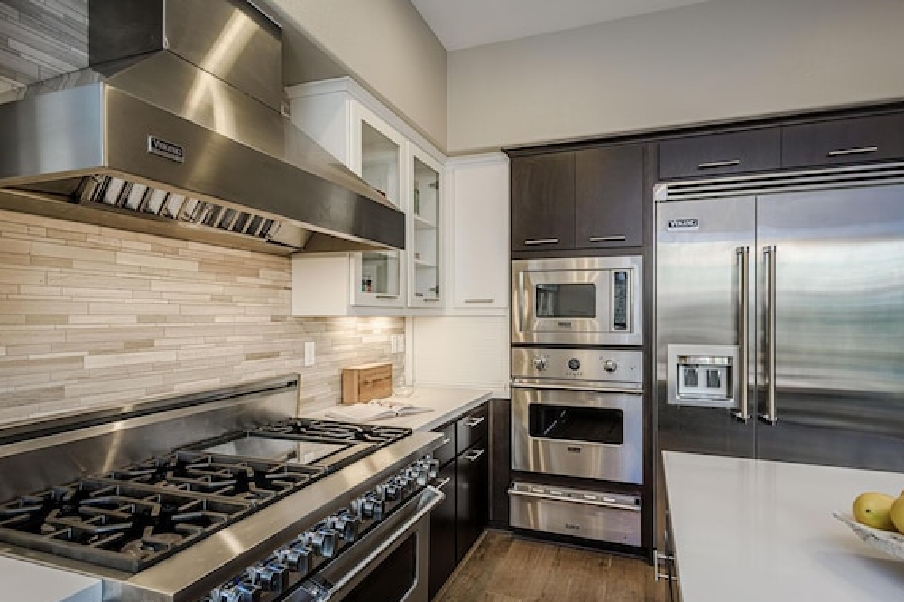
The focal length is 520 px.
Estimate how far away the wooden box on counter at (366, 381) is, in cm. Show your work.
Endpoints: (340, 383), (393, 383)
Real size ≈ 27.3 cm
Size in pixels = 393 - 340 = 53 px
Distance from the camera = focal length · real size / size in pixels = 520 · 27.3 / 53 = 267.8 cm
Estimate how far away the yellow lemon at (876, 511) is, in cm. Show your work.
Endpoints: (852, 505), (892, 505)
Real size ≈ 7.5 cm
Size in pixels = 892 - 852 = 40 px
Distance from the camera = focal length · real size / size in pixels = 520 · 7.5 / 40 = 97.5 cm
